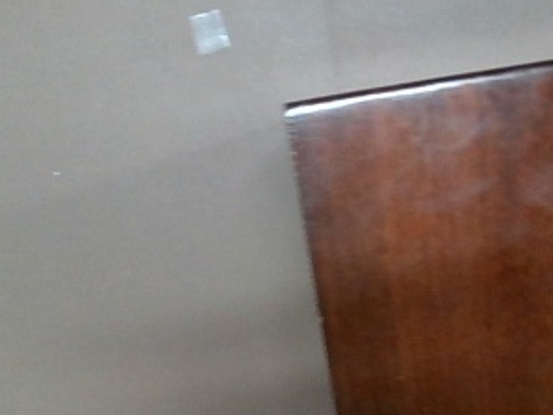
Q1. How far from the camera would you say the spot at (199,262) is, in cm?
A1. 59.0 cm

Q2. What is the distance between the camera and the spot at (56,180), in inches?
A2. 23.3 in

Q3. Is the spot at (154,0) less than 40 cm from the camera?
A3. no

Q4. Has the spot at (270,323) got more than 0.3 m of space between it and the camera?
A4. yes

